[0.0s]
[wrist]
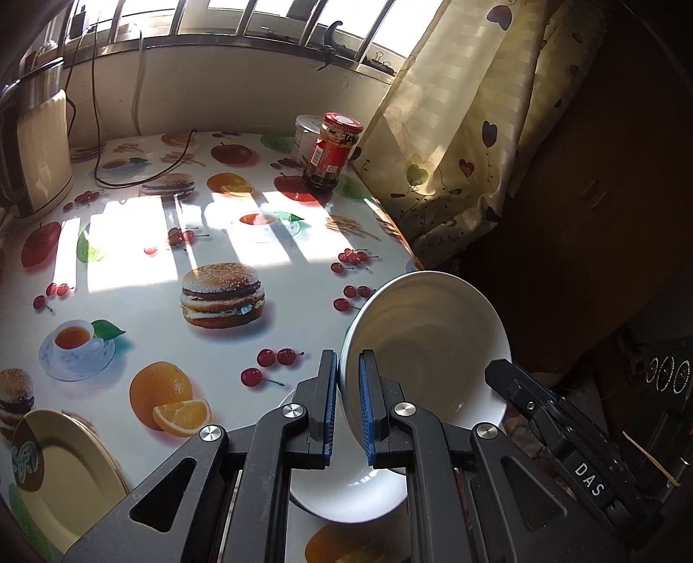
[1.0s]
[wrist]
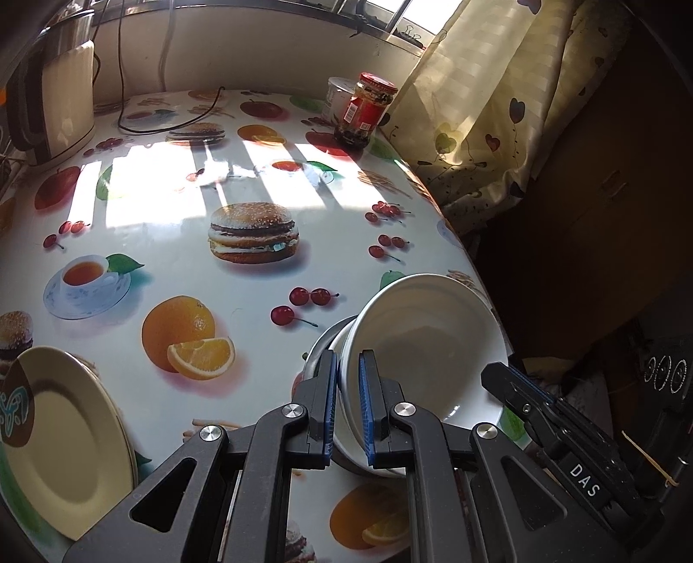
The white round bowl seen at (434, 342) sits 16.0 centimeters from the camera.
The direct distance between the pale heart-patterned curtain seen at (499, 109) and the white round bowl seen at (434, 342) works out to 65.1 centimeters.
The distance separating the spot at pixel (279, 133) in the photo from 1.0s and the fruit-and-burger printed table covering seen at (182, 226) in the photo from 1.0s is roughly 23.9 centimeters.
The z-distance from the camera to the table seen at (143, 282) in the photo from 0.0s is 22.9 centimeters.
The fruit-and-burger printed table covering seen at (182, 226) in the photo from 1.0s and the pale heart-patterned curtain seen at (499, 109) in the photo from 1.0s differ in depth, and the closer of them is the fruit-and-burger printed table covering.
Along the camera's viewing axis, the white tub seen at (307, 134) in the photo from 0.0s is 41.4 centimeters out.
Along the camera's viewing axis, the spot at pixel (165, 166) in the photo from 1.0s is 24.8 centimeters out.
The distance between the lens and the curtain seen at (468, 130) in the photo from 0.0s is 52.0 centimeters.
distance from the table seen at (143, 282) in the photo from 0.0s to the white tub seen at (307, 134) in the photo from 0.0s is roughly 36.1 centimeters
